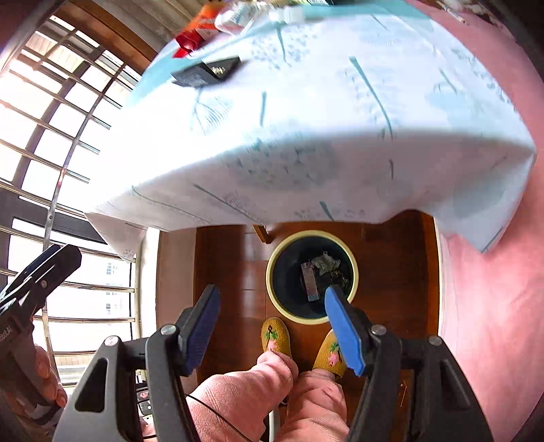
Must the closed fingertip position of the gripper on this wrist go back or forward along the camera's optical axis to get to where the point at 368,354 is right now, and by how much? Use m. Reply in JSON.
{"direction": "back", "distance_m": 0.066}

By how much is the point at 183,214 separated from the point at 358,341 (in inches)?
10.85

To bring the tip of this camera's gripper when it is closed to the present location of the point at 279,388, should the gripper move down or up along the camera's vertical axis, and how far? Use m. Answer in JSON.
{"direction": "down", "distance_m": 0.376}

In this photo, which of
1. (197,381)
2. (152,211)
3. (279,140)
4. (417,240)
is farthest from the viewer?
(197,381)

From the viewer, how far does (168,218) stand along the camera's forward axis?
0.302 metres

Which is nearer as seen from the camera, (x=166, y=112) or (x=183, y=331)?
(x=183, y=331)

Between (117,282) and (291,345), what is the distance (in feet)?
2.369

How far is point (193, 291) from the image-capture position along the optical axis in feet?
2.818

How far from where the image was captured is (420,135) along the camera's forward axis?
0.312 feet

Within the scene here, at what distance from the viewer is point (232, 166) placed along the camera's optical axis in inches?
6.05

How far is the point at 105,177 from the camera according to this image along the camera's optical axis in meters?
0.262

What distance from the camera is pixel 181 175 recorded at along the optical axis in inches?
6.77

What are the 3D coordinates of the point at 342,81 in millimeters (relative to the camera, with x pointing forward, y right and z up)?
(120, 53, 116)

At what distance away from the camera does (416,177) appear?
5.25 inches

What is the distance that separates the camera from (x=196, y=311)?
91mm

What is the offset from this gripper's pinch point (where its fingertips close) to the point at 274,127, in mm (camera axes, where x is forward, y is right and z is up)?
(3, 0, 111)

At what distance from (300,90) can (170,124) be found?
15.6 cm

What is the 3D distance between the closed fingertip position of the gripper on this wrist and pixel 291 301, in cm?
52.6

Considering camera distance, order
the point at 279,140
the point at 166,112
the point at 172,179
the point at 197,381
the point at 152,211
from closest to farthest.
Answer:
the point at 279,140 → the point at 172,179 → the point at 166,112 → the point at 152,211 → the point at 197,381

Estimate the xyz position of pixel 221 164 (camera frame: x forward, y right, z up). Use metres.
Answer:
(0.153, -0.040, 0.055)

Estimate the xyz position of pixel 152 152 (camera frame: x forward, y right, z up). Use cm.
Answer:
(19.5, -13.7, 9.3)

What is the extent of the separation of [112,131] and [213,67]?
13.22 inches

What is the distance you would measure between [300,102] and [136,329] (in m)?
0.873

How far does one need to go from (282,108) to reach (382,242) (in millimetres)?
695

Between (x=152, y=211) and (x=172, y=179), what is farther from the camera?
(x=152, y=211)

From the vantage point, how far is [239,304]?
0.866 meters

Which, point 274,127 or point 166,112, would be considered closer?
point 274,127
